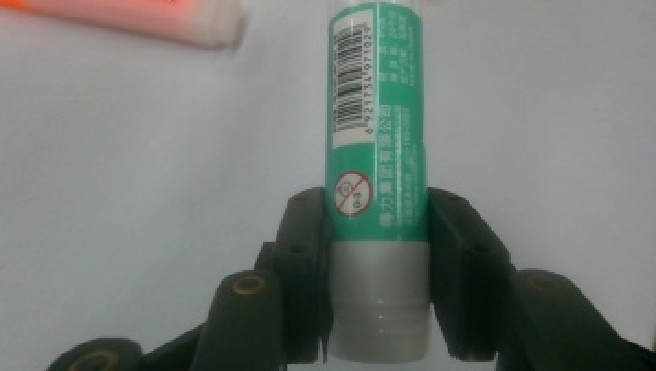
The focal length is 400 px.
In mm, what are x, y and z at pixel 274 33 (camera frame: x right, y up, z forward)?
(-23, 67, 179)

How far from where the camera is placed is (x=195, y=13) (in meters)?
0.161

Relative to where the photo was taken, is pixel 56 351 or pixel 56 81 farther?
pixel 56 81

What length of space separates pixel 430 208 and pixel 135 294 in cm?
11.3

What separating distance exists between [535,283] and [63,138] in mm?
166

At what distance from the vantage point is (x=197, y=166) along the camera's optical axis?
157 mm

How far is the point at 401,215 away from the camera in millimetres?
75

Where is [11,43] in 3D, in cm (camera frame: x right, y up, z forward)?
(-12.6, 5.7, 16.2)

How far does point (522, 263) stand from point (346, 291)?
0.377ft

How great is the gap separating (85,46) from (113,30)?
13 mm

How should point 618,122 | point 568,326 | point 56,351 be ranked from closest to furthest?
1. point 568,326
2. point 56,351
3. point 618,122

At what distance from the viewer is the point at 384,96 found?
0.255ft

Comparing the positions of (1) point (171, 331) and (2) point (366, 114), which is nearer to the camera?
(2) point (366, 114)

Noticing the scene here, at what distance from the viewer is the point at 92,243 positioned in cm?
14.5

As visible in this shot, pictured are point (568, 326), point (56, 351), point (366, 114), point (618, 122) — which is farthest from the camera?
point (618, 122)

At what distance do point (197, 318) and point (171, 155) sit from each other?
63mm

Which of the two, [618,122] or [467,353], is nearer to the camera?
[467,353]

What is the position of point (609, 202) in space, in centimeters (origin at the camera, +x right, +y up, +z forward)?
(12.5, -0.8, 17.3)

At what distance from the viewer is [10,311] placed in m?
0.135

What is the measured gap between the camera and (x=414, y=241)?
76mm

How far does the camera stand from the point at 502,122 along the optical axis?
0.589ft

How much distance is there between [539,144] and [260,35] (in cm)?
13.4

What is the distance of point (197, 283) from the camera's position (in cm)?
14.5
